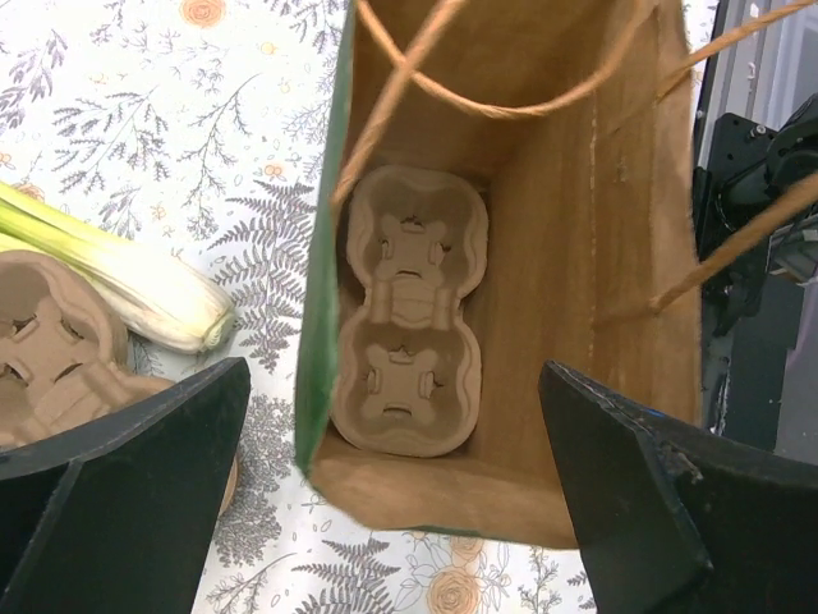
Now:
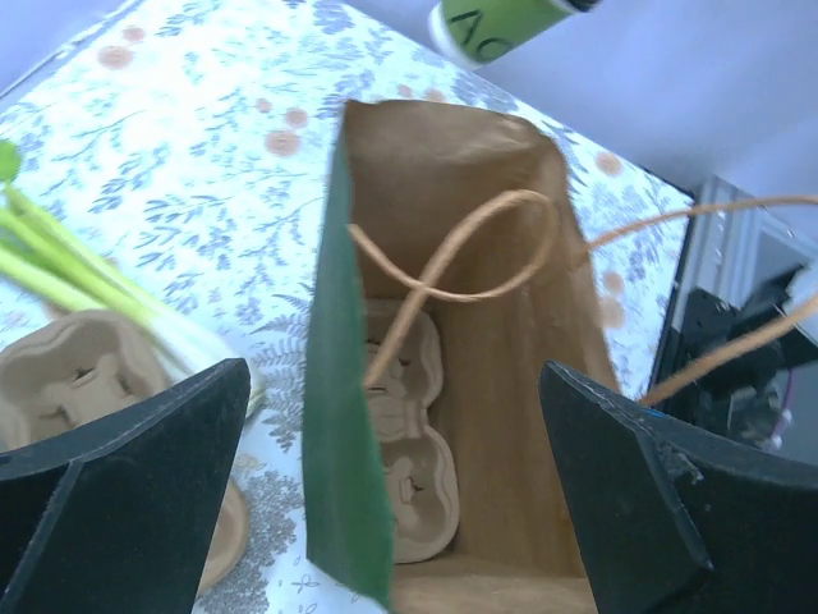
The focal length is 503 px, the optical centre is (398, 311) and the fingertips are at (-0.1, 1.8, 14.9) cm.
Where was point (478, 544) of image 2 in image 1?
[490, 448]
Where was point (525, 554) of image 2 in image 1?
[535, 462]
